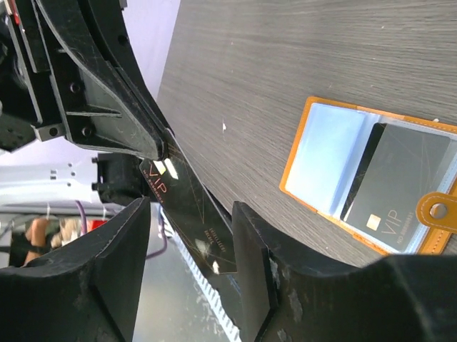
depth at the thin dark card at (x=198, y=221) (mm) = 171
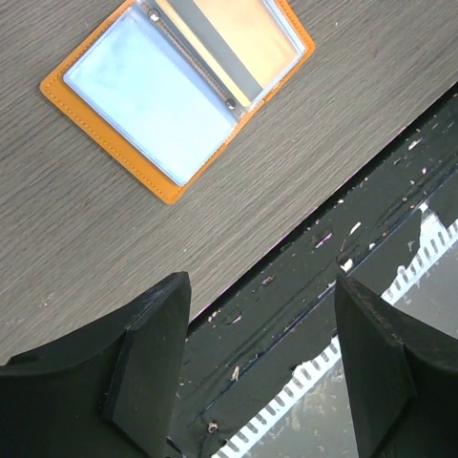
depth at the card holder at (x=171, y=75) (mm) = 257
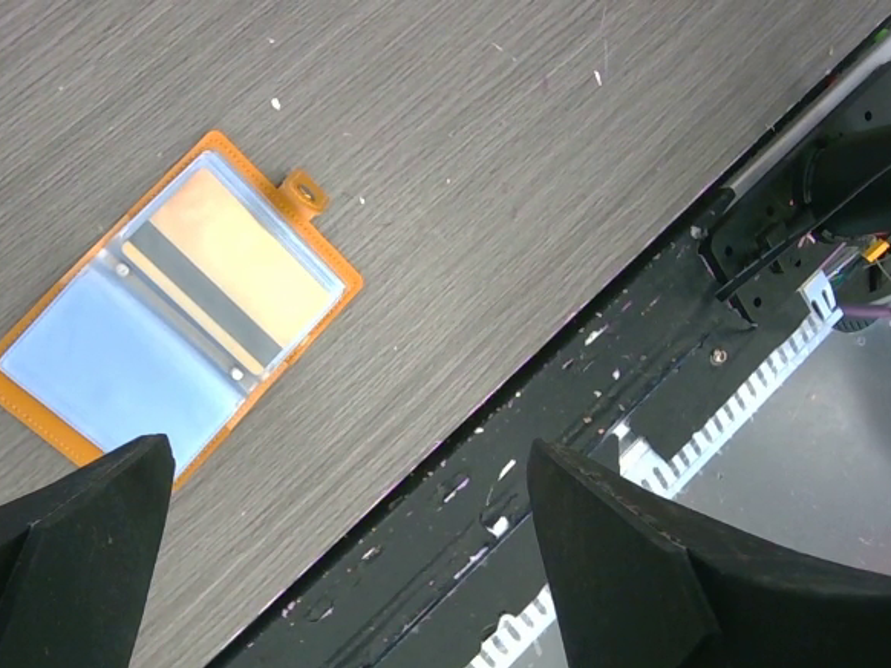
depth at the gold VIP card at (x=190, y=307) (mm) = 307
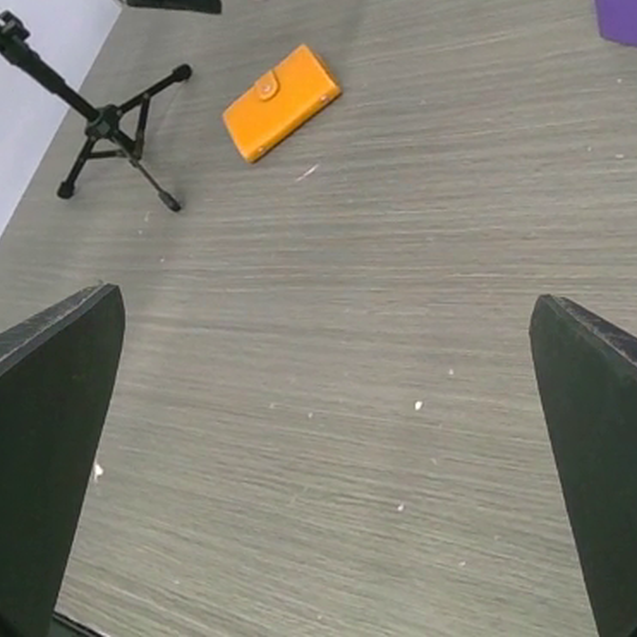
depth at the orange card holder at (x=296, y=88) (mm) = 670
